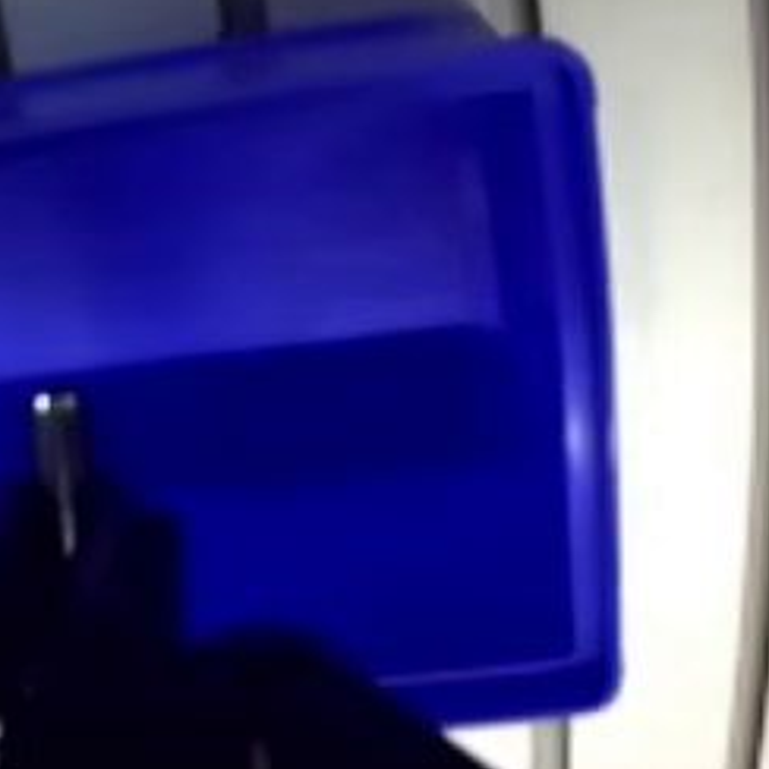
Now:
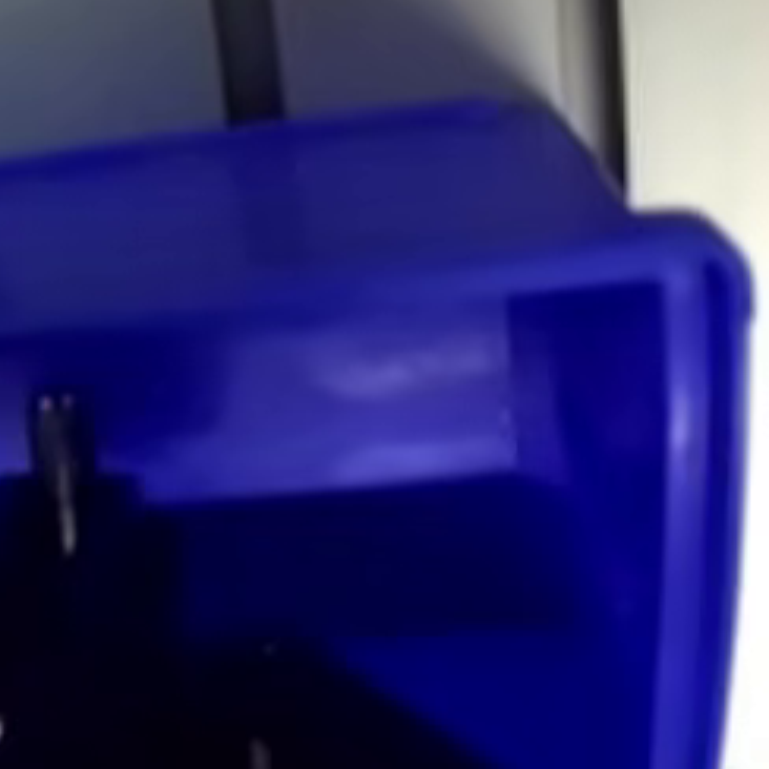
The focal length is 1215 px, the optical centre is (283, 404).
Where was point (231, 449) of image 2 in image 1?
[230, 307]
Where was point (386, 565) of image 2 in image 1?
[360, 408]
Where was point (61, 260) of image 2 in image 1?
[97, 102]
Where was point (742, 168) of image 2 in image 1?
[640, 66]
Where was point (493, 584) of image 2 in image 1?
[451, 422]
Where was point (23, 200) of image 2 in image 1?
[64, 85]
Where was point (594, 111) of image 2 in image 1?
[518, 26]
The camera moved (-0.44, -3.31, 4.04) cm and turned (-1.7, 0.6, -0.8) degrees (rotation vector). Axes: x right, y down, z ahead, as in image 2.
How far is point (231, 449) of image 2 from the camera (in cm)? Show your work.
Match in image 1: (230, 307)
Lens distortion: small
Without the rotation = (230, 307) rotated by (1.7, -0.6, 0.8) degrees = (219, 270)
Parallax in y = 270 - 449 = -179 px
Pixels from centre = 270 - 404 = -134 px
Depth = (focal length · move down - pixels from centre · move ahead) / parallax = (1215 · (-3.31) - (-134) · 4.04) / (-179) = (-4021.65 - (-541.36)) / (-179) = -3480.29 / (-179) = 19.4 cm
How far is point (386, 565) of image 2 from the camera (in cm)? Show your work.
Match in image 1: (360, 408)
Lens distortion: small
Without the rotation = (360, 408) rotated by (1.7, -0.6, 0.8) degrees = (347, 373)
Parallax in y = 373 - 565 = -192 px
Pixels from centre = 373 - 404 = -31 px
Depth = (focal length · move down - pixels from centre · move ahead) / parallax = (1215 · (-3.31) - (-31) · 4.04) / (-192) = (-4021.65 - (-125.24)) / (-192) = -3896.41 / (-192) = 20.3 cm
